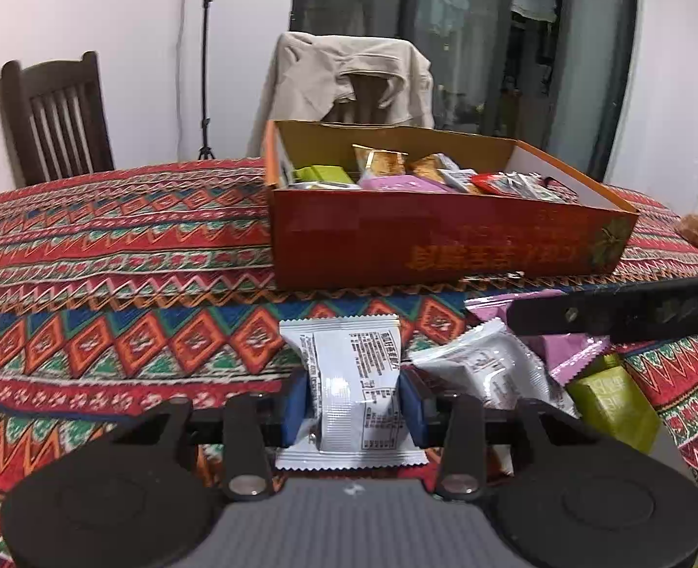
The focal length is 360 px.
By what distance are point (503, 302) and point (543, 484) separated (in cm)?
20.2

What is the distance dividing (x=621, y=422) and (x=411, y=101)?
44.83 inches

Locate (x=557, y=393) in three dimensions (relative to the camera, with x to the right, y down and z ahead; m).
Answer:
(0.100, 0.052, 0.148)

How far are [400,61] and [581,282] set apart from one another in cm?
99.2

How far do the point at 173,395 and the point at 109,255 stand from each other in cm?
16.5

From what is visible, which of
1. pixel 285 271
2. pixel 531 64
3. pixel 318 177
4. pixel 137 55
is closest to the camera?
pixel 285 271

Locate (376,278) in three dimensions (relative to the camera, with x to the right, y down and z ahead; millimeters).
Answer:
(18, -4, 242)

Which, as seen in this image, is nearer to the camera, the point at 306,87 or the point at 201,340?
the point at 201,340

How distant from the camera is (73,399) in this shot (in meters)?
0.14

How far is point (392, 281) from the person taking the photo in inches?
9.71

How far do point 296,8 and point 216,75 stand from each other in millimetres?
531

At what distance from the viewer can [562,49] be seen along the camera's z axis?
65.36 inches

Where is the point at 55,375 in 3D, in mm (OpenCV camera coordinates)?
(-166, 51, 151)

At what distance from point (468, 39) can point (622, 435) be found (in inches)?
93.78

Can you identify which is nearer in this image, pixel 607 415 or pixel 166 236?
pixel 607 415

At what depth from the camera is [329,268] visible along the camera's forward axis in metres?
0.23

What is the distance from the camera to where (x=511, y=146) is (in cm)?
43.9

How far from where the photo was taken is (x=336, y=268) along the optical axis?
23.0cm

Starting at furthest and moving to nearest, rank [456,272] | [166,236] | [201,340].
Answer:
[166,236]
[456,272]
[201,340]

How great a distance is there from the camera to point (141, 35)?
0.89m

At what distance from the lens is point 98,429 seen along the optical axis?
5.20 inches

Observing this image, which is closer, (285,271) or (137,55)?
(285,271)

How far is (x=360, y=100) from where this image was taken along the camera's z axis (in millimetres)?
1059
